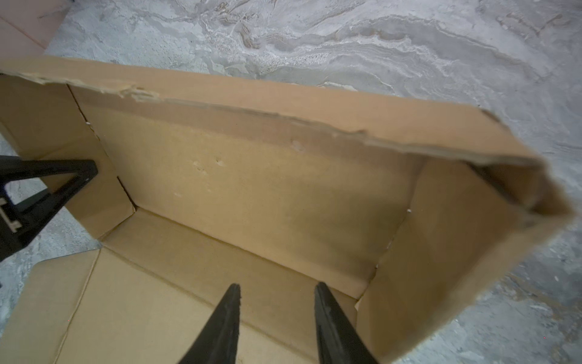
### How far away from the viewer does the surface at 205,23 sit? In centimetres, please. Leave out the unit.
32.1

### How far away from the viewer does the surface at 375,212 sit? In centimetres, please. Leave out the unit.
11.6

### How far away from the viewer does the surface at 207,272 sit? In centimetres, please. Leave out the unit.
20.6

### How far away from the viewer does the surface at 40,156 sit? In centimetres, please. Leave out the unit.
16.9

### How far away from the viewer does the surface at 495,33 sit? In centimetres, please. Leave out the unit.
20.7

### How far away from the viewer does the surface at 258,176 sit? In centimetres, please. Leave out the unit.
14.0

